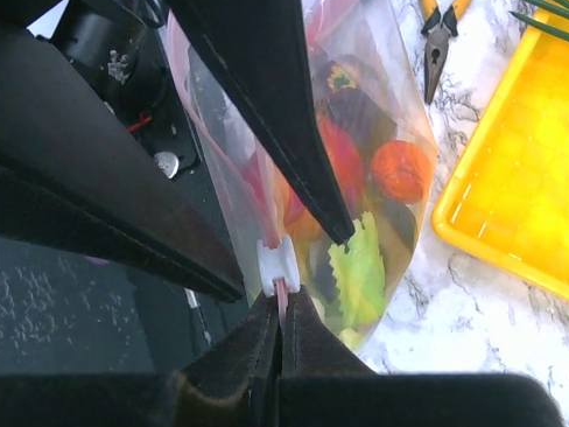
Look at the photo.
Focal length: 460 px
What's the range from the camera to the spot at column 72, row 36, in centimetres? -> 35.3 cm
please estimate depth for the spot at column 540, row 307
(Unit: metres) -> 0.392 m
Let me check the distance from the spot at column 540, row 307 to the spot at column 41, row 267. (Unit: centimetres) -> 49.7 cm
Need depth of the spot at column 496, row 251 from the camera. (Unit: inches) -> 13.8 in
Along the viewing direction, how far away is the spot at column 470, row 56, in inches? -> 17.0 in
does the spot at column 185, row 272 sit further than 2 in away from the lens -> yes
